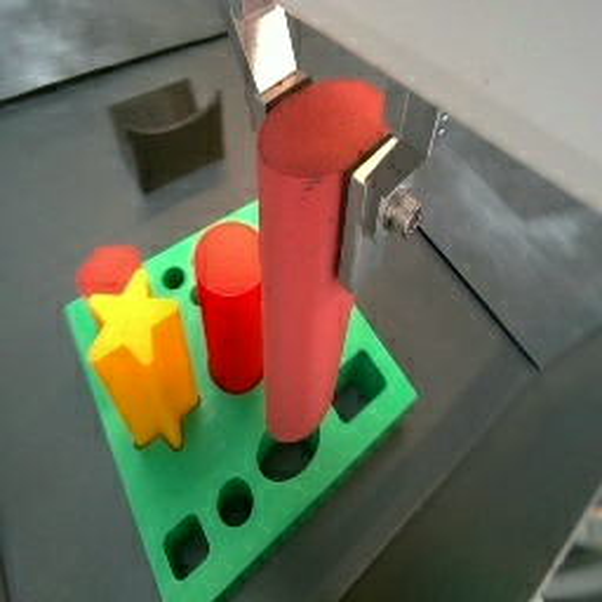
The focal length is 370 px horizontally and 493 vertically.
Report the depth value at the point at 495,389.
38.9 centimetres.
Report the depth value at the point at 309,473.
28.6 centimetres.
Report the depth value at the point at 483,248.
44.0 centimetres.
Report the depth value at the point at 175,313.
22.5 centimetres.
